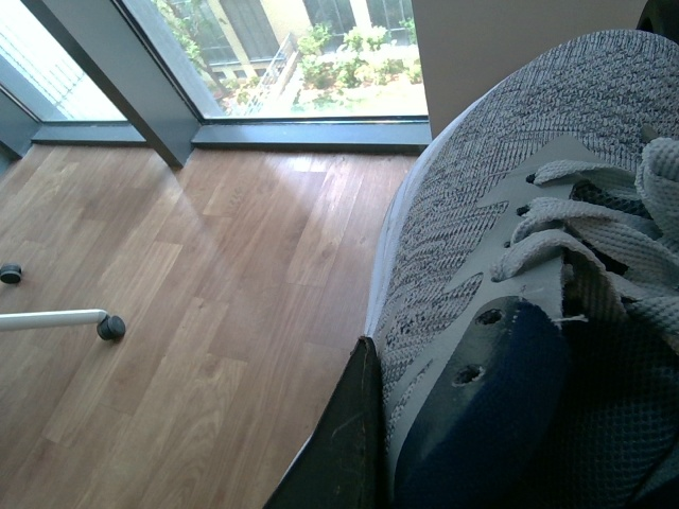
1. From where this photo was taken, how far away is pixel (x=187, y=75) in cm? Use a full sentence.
Pixel (x=187, y=75) appears at a camera distance of 122.2 centimeters.
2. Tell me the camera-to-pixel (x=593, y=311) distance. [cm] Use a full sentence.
From where the picture was taken, pixel (x=593, y=311) is about 7.5 centimeters away.
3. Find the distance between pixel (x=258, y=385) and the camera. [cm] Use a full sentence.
The depth of pixel (x=258, y=385) is 83.8 centimeters.
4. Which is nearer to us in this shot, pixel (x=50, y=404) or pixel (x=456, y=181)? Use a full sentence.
Out of pixel (x=50, y=404) and pixel (x=456, y=181), closest to the camera is pixel (x=456, y=181).
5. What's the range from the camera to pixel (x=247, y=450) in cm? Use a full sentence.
In this image, the depth of pixel (x=247, y=450) is roughly 77.5 centimeters.
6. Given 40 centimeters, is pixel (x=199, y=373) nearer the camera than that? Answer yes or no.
No
